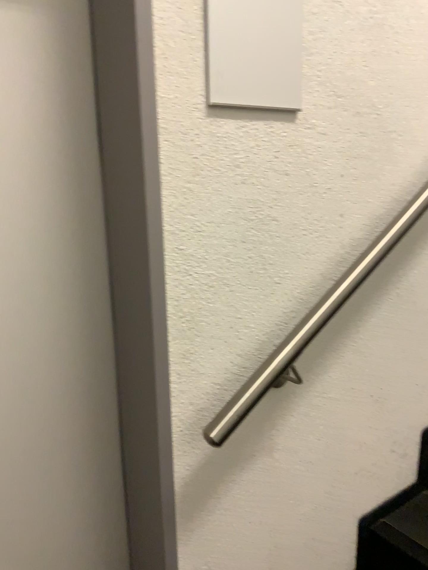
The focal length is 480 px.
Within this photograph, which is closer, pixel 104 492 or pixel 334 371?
pixel 104 492

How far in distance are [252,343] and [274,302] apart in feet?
0.32

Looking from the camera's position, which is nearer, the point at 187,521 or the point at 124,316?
the point at 124,316

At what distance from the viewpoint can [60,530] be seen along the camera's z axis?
36.3 inches

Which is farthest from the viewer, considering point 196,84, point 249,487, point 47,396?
point 249,487

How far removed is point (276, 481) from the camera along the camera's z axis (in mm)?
1083

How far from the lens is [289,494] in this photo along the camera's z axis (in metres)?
1.11

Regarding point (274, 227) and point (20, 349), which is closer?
point (20, 349)

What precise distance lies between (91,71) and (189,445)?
0.68 meters

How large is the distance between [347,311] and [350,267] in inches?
5.1

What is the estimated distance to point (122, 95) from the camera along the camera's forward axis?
767 mm

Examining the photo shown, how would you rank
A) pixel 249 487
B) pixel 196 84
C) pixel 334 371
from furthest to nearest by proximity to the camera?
1. pixel 334 371
2. pixel 249 487
3. pixel 196 84

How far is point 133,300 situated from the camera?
797 mm

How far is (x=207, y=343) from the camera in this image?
0.88 meters

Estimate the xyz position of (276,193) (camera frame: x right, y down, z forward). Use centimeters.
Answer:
(12, -17, 93)

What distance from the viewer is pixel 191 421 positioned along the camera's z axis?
0.86 m

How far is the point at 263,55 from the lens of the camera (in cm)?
85

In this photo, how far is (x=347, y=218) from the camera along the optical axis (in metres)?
1.05

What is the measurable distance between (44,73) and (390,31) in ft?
2.36

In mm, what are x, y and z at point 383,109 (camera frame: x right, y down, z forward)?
(377, -375, 1054)

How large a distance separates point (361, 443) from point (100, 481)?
0.67 metres

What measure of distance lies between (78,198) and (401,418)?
3.29 feet

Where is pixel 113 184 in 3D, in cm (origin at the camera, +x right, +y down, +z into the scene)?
(-17, -16, 83)
